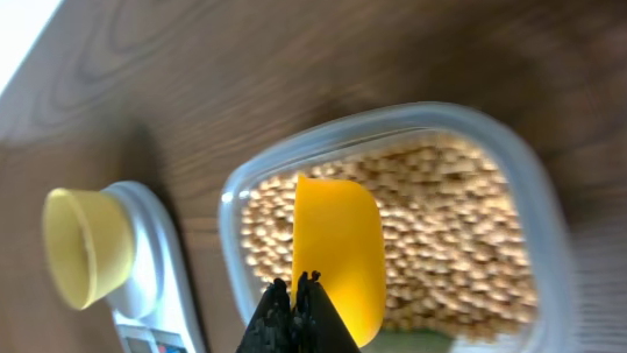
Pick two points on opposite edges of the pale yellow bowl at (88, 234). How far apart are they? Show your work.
Actual size ≈ 10.6 cm
Edges: (88, 191), (88, 305)
Apparent size = 305 − 191 = 114 px
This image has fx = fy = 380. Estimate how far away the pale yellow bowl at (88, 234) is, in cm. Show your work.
Distance from the camera = focal length × actual size / apparent size = 380 × 10.6 / 114 = 35.3 cm
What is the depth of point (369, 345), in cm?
18.7
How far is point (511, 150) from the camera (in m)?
0.124
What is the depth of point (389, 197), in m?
0.188
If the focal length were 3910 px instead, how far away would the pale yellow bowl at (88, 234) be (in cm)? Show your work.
Distance from the camera = focal length × actual size / apparent size = 3910 × 10.6 / 114 = 363.6 cm
